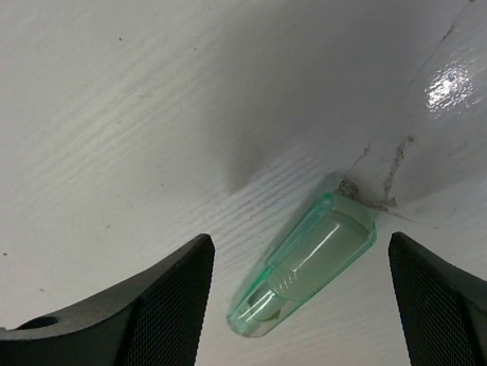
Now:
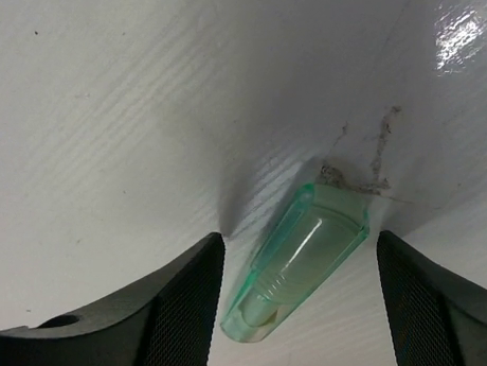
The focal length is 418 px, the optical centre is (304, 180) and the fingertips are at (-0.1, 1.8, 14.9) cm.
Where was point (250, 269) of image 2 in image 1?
[264, 266]
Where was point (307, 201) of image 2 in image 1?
[327, 206]
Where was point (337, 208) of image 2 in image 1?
[352, 216]
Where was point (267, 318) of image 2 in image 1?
[272, 314]
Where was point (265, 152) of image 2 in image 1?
[294, 163]
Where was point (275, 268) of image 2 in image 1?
[290, 266]
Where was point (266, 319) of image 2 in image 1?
[271, 315]
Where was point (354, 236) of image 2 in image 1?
[363, 242]
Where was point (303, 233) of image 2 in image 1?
[321, 234]
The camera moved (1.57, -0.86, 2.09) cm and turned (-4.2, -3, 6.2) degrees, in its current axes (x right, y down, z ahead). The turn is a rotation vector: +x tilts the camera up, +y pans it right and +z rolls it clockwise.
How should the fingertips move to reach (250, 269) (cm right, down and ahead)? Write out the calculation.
Same point in image 1: (264, 266)
Lens distortion: small
With the camera's turn undone = (264, 266) rotated by (4.2, 3, -6.2) degrees = (294, 237)
Disparity in x = 294 - 250 = 44 px
Pixels from centre = 294 - 304 = -10 px
Depth = (focal length * move right - pixels from centre * move ahead) / disparity = (418 * 1.57 - (-10) * 2.09) / 44 = (656.26 - (-20.9)) / 44 = 677.16 / 44 = 15.4 cm
Right of the camera = (x - centre x) * depth / focal length = (250 - 304) * 15.4 / 418 = -2.0 cm
Down from the camera = (y - centre y) * depth / focal length = (269 - 180) * 15.4 / 418 = 3.3 cm
From the fingertips = (right, down, depth) - fingertips = (-2.0, 3.3, 15.4) - (-0.1, 1.8, 14.9) = (-1.9, 1.5, 0.5) cm
Between the fingers? maybe
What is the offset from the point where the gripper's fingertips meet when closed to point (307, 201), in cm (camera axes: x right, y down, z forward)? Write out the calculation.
Same point in image 1: (327, 206)
Lens distortion: small
With the camera's turn undone = (327, 206) rotated by (4.2, 3, -6.2) degrees = (350, 172)
Disparity in x = 350 - 307 = 43 px
Pixels from centre = 350 - 304 = 46 px
Depth = (focal length * move right - pixels from centre * move ahead) / disparity = (418 * 1.57 - 46 * 2.09) / 43 = (656.26 - 96.14) / 43 = 560.12 / 43 = 13.0 cm
Right of the camera = (x - centre x) * depth / focal length = (307 - 304) * 13.0 / 418 = 0.1 cm
Down from the camera = (y - centre y) * depth / focal length = (201 - 180) * 13.0 / 418 = 0.7 cm
From the fingertips = (right, down, depth) - fingertips = (0.1, 0.7, 13.0) - (-0.1, 1.8, 14.9) = (0.2, -1.1, -1.9) cm
Between the fingers? no
